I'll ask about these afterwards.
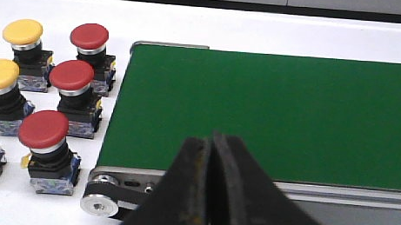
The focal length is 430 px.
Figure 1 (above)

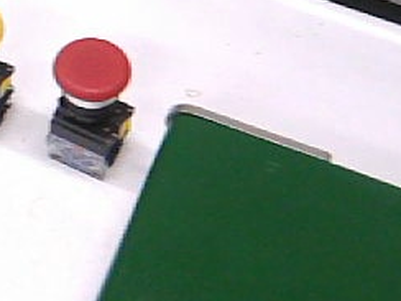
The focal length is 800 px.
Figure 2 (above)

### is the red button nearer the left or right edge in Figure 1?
left

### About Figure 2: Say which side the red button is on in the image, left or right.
left

